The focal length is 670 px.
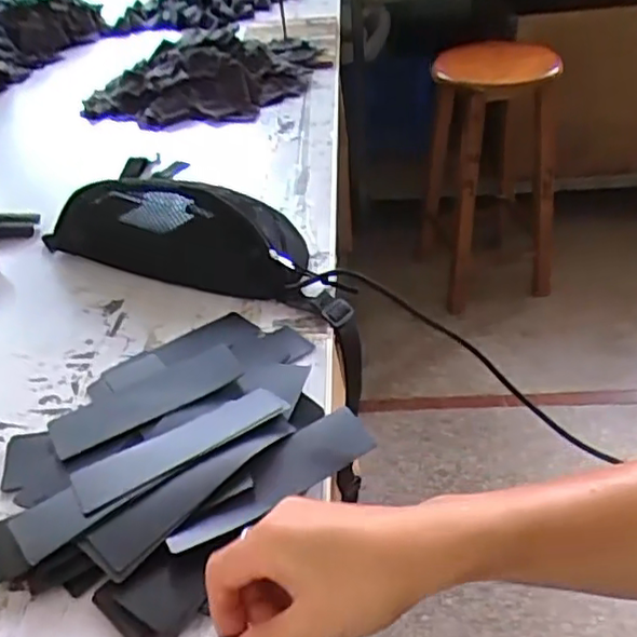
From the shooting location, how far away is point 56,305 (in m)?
0.671

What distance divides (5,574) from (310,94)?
814mm

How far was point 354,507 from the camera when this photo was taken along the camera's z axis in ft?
1.220

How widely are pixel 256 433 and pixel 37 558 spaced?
0.517 ft

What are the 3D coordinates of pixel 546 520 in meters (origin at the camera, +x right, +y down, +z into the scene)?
(0.119, 0.106, 0.352)

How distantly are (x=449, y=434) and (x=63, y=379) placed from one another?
108.4cm

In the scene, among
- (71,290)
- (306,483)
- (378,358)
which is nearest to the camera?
(306,483)

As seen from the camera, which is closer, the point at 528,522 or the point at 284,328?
the point at 528,522

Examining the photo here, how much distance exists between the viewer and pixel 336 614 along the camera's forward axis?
12.87 inches

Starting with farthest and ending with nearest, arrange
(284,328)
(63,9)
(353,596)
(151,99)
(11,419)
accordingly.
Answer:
1. (63,9)
2. (151,99)
3. (284,328)
4. (11,419)
5. (353,596)

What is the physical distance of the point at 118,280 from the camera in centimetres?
67.1

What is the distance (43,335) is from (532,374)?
1.233m

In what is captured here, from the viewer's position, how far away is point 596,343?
5.661 ft

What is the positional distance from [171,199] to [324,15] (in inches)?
30.32

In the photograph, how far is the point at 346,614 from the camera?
0.326m

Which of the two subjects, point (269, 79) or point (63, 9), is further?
point (63, 9)

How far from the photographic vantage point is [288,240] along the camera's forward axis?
68.6 centimetres

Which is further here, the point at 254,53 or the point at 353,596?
the point at 254,53

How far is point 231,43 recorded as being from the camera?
1030 millimetres

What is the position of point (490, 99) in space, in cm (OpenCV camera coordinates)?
(38.1, -48.4, 149.5)

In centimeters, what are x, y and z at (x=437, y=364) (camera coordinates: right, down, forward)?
(29.0, 11.2, 164.1)

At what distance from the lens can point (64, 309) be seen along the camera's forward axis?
0.662 metres

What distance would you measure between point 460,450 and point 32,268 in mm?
1041
